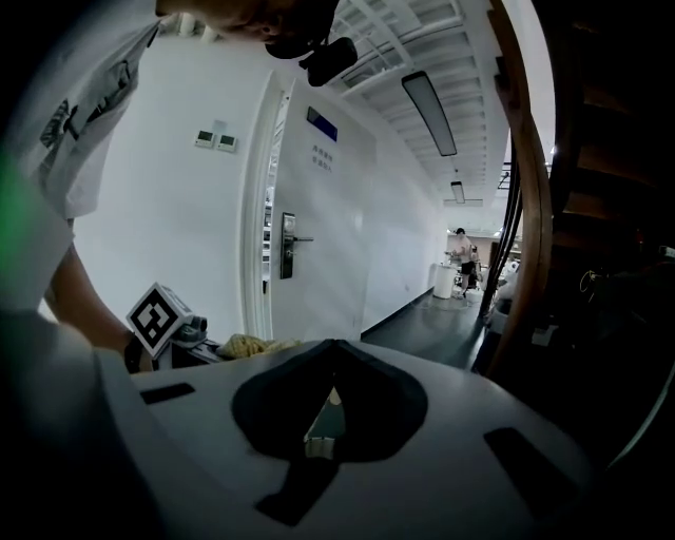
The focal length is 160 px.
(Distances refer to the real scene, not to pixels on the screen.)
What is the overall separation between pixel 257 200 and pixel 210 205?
0.232m

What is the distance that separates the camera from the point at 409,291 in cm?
245.9

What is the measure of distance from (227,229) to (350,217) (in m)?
0.831

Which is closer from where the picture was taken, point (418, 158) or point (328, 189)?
point (328, 189)

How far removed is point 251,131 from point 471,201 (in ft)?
16.469

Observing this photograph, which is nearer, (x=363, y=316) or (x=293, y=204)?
(x=293, y=204)

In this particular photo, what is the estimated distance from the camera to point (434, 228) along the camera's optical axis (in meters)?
3.144

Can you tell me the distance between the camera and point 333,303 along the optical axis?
116.0 centimetres

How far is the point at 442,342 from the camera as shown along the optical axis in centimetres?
153.8

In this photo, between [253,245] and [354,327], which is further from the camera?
[354,327]

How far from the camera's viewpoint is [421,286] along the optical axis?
293.9 cm

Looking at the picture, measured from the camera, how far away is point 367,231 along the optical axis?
4.506 feet

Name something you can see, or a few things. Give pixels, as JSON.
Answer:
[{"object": "cloth", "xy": [253, 345]}]

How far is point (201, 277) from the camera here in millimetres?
612

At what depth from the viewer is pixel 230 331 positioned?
72.8 cm

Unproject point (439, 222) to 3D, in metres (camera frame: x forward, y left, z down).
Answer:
(3.471, -2.495, -1.108)

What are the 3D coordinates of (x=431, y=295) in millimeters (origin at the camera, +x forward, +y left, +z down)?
(3225, -2091, 646)

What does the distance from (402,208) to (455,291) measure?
2827mm
